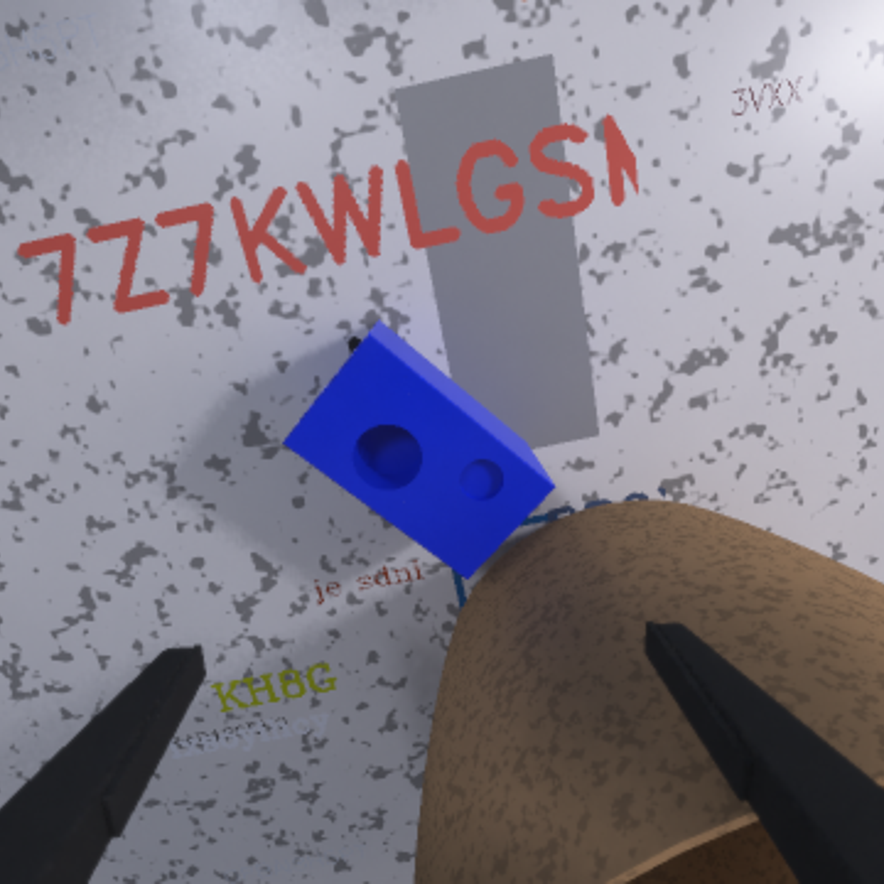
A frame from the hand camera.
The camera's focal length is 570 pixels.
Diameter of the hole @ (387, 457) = 2.1 centimeters
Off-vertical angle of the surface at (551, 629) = 6 deg
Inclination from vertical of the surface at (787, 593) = 5 deg
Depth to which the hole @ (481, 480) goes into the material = 0.3 centimeters
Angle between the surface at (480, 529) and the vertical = 90 deg
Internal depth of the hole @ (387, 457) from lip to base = 1.5 centimeters
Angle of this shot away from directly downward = 17 deg
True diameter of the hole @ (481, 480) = 1.4 centimeters
